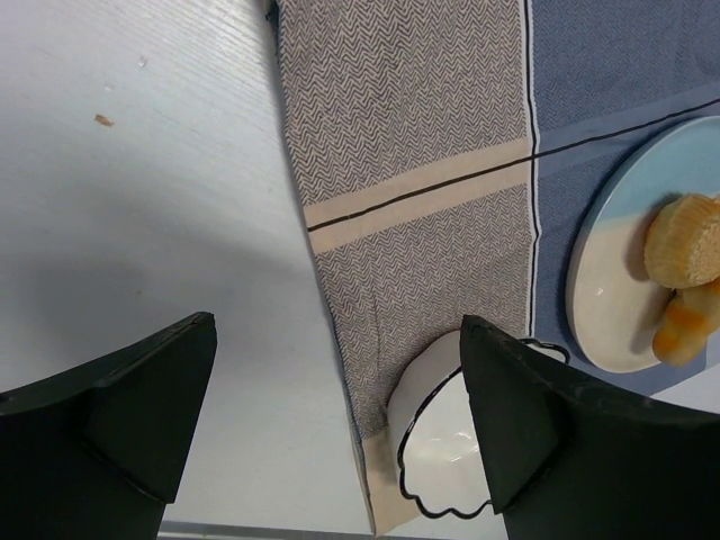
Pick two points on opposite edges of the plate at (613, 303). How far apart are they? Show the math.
Physical size ≈ 18.5 cm
Edges: (595, 364), (679, 125)
Size in the image = sqrt((679 - 595)^2 + (364 - 125)^2) = 253 px
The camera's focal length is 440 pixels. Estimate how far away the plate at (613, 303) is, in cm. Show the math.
Depth = focal length * physical size / size in the image = 440 * 18.5 / 253 = 32.2 cm
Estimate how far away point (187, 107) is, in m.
0.195
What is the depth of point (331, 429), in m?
0.291
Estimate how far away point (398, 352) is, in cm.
28.2
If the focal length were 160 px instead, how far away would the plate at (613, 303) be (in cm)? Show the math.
Depth = focal length * physical size / size in the image = 160 * 18.5 / 253 = 11.7 cm
